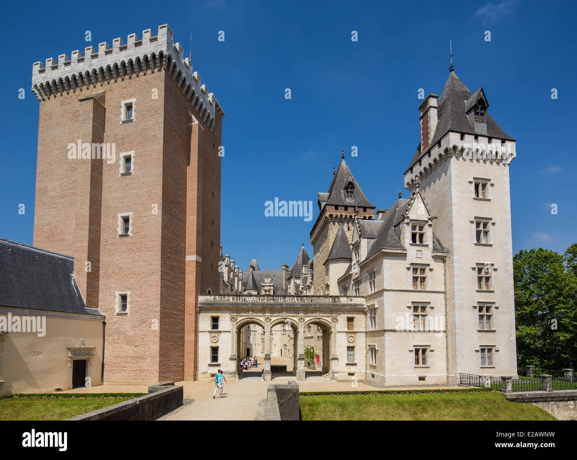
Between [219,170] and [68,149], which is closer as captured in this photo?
[68,149]

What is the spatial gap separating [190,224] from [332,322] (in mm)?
15011

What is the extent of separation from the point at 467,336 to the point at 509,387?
19.3ft

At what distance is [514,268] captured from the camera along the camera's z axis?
44.2 metres

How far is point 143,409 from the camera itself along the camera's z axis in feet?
56.5

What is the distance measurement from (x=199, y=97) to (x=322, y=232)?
25.5 metres

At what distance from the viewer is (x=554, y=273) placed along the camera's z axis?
1598 inches

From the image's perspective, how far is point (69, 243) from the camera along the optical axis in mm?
35031

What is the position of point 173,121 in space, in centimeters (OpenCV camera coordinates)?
(-965, -915, 3731)

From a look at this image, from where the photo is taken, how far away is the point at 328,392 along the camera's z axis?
26.7 metres

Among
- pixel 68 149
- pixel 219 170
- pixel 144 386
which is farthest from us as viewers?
pixel 219 170

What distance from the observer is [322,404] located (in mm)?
24344

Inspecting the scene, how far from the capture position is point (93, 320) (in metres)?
33.1

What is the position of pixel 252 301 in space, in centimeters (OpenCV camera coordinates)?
(-307, 613, 3806)

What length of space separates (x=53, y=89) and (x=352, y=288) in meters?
32.6

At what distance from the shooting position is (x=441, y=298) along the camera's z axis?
34750 millimetres

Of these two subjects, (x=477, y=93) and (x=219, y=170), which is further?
(x=219, y=170)

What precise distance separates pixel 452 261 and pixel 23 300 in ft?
97.8

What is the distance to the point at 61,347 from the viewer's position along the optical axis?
1163 inches

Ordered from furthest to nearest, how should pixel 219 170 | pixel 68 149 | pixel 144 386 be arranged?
pixel 219 170, pixel 68 149, pixel 144 386

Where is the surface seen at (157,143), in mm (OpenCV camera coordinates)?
(-10408, -6903, 35188)

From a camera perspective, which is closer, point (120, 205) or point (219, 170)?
point (120, 205)

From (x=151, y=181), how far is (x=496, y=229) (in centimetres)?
2764
